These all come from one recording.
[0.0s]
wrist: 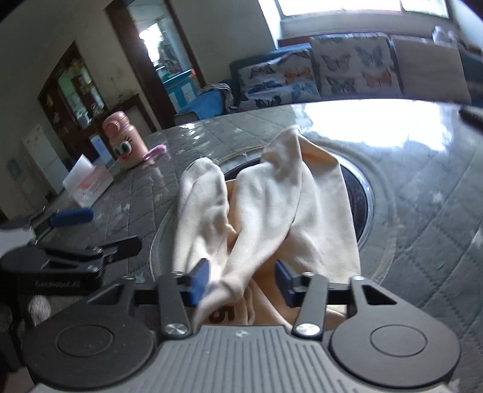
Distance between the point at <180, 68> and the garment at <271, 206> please Roughly 4.35m.
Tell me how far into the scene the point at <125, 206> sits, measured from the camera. Roughly 0.43m.
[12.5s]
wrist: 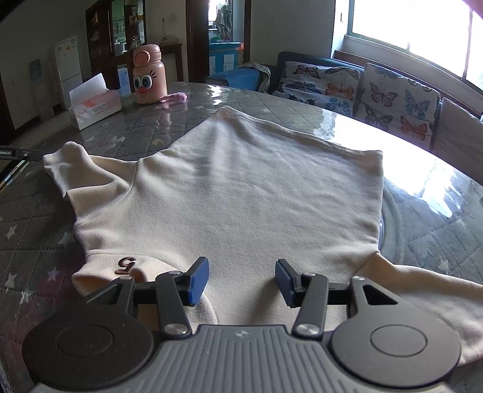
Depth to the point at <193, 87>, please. Roughly 0.57m.
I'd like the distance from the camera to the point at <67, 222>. Roughly 0.20m.
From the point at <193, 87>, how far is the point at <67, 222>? Roughly 0.52m.
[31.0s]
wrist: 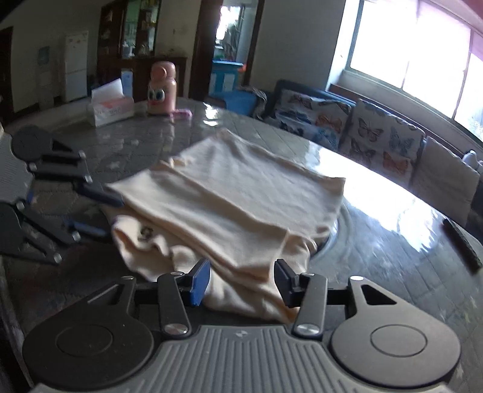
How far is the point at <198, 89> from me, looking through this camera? Roughly 2.57m.
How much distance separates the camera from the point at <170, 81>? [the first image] Roughly 2.83m.
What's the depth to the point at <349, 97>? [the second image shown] Roughly 1.34m.
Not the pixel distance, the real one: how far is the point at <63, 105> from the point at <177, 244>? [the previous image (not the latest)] Roughly 4.75m.
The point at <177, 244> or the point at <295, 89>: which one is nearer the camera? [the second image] The point at <177, 244>.
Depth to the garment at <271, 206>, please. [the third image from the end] Roughly 0.22m.
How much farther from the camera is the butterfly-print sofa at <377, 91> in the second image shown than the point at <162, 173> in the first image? 0.73m.
